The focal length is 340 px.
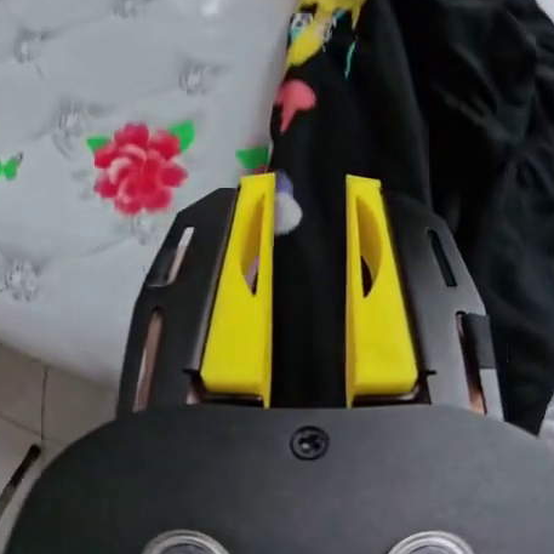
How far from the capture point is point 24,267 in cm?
23.3

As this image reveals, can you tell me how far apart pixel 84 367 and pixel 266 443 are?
247 millimetres

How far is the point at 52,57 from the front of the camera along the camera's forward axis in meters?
0.24

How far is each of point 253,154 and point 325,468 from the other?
0.25 m

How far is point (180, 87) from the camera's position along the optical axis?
0.840 feet

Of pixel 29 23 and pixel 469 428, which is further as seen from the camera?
pixel 29 23

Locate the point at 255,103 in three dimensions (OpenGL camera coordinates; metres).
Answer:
(-0.021, 0.146, -0.266)

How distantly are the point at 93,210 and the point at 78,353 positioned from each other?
0.11m

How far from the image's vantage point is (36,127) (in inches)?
9.28

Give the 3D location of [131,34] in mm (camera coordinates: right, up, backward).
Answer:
(-146, 213, -248)

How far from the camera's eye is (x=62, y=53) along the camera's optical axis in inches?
9.34

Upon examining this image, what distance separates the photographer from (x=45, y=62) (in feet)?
0.77

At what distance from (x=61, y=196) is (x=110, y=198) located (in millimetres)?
43

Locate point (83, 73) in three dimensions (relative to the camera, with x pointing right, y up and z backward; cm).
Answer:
(-18.2, 16.7, -24.2)

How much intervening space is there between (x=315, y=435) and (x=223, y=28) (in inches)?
13.11

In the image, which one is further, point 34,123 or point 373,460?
point 34,123

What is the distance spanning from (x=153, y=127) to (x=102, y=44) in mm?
108

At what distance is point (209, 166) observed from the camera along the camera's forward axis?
0.850 feet

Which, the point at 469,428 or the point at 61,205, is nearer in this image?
the point at 469,428

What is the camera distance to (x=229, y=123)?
0.860ft

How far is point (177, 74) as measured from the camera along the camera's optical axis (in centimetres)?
25.5
